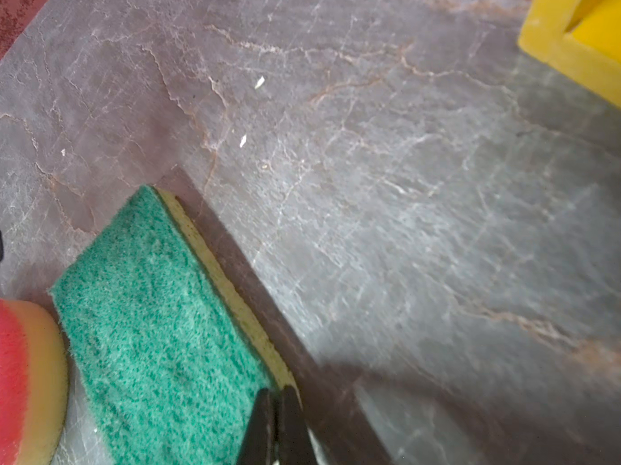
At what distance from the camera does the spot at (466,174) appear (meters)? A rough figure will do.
The spot at (466,174) sits about 0.11 meters away.

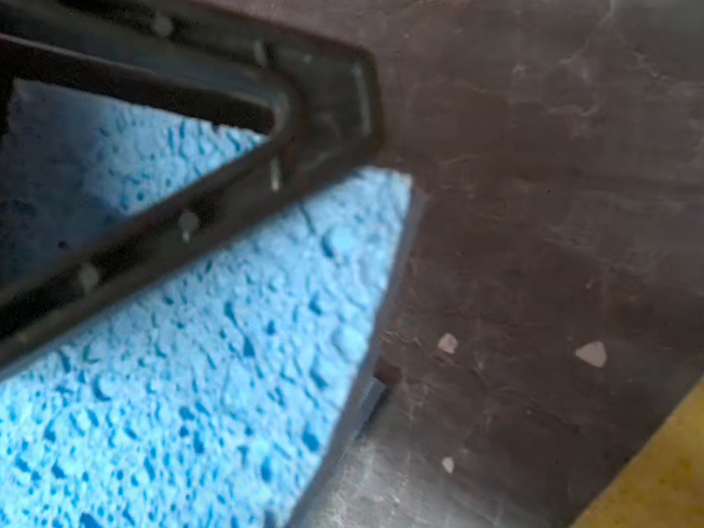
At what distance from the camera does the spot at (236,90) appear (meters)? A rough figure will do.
The spot at (236,90) sits about 0.08 meters away.

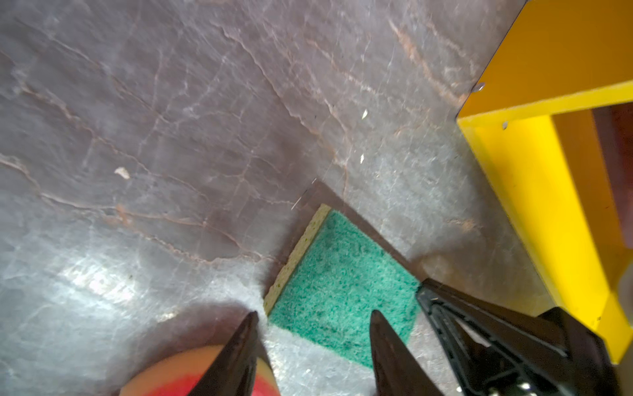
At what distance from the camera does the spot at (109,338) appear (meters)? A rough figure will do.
The spot at (109,338) sits about 0.11 meters away.

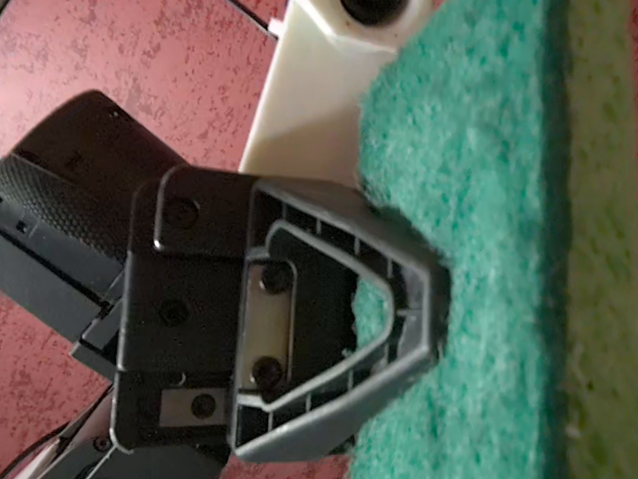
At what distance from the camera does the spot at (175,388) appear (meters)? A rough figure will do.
The spot at (175,388) sits about 0.17 meters away.

